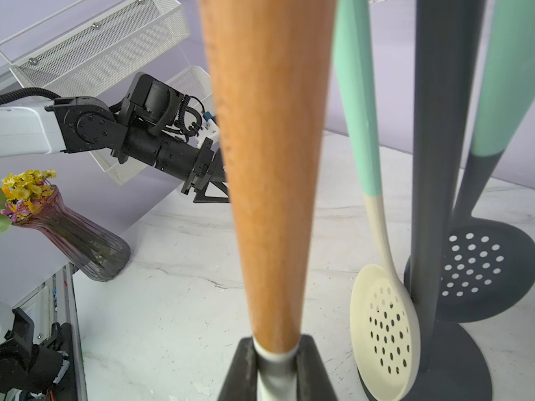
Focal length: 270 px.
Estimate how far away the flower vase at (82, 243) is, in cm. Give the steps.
True size ≈ 20.4 cm
Endpoints: (39, 209), (118, 272)
Size in pixels = √((118 - 39)² + (272 - 209)²) = 101 px
Distance from the camera = focal length · true size / size in pixels = 270 · 20.4 / 101 = 54.5 cm
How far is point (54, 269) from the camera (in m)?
0.732
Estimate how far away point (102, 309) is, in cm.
57.3
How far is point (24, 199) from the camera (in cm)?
48.1
